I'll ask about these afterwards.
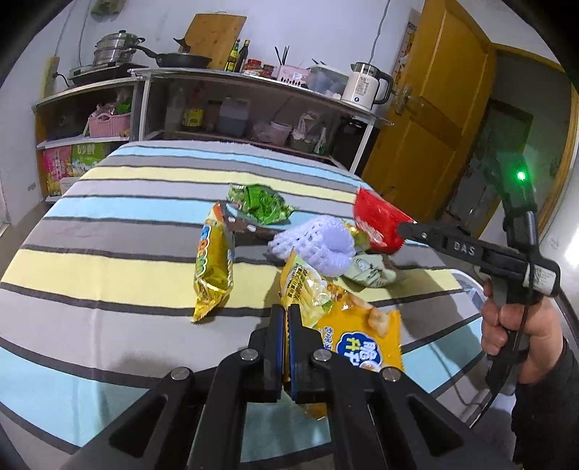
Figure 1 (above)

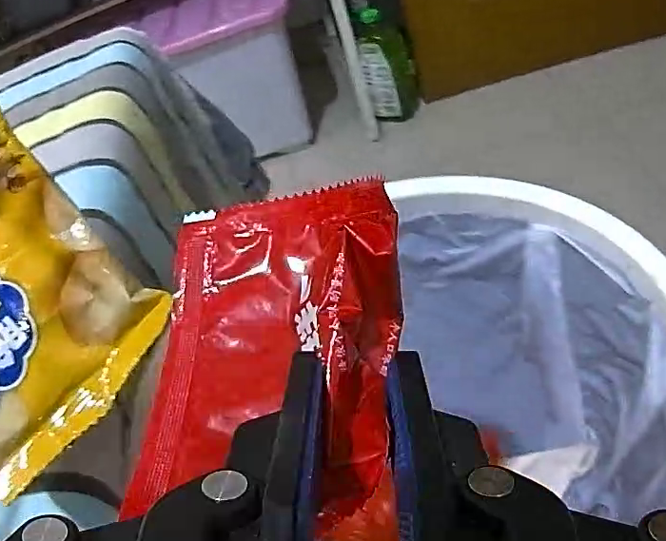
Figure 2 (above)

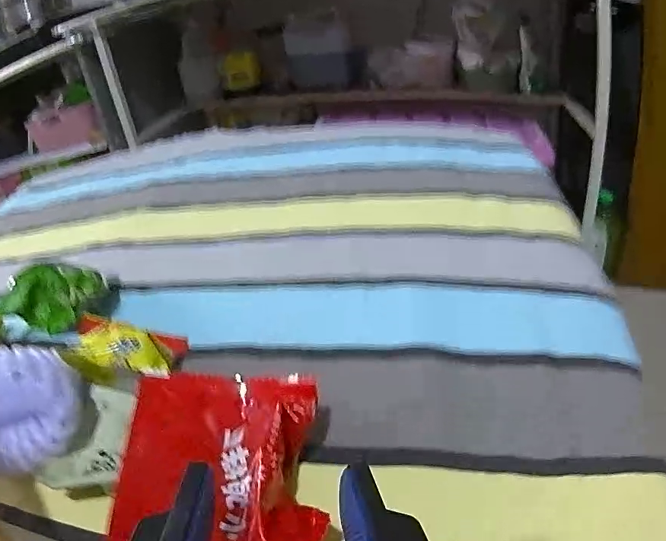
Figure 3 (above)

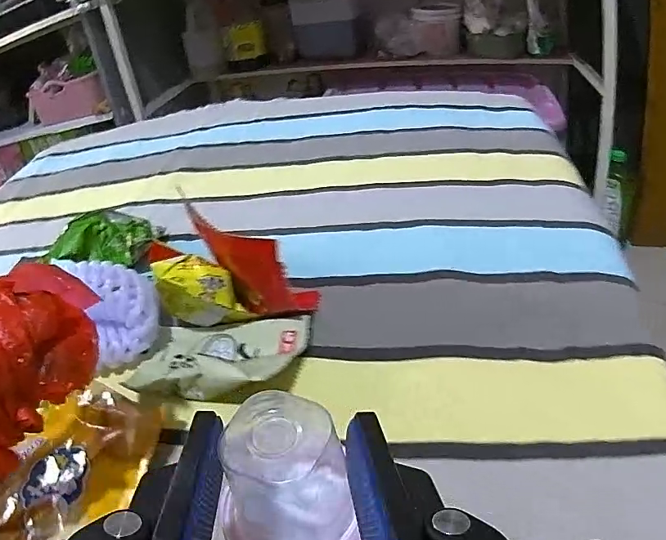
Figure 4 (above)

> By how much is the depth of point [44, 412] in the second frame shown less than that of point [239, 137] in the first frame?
90.4 centimetres.
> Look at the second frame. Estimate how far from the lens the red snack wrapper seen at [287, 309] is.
13.2 centimetres.
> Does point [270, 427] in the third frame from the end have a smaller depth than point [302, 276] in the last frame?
Yep.
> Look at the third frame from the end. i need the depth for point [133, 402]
22.7 centimetres.
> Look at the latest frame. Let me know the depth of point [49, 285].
14.1 centimetres.
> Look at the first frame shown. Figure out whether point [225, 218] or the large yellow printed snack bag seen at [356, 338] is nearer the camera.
The large yellow printed snack bag seen at [356, 338].
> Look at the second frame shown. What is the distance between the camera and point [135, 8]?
113.7 centimetres.
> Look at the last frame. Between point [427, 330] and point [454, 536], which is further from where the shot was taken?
Point [427, 330].
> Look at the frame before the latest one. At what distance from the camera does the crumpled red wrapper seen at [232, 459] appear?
13.4 centimetres.
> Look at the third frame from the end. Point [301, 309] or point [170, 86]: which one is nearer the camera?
Point [301, 309].
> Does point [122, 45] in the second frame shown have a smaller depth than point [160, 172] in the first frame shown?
Nope.
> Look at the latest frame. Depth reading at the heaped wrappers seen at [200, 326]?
24.4 centimetres.
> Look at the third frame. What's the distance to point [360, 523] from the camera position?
8.7 centimetres.
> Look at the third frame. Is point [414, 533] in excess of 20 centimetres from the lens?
Nope.
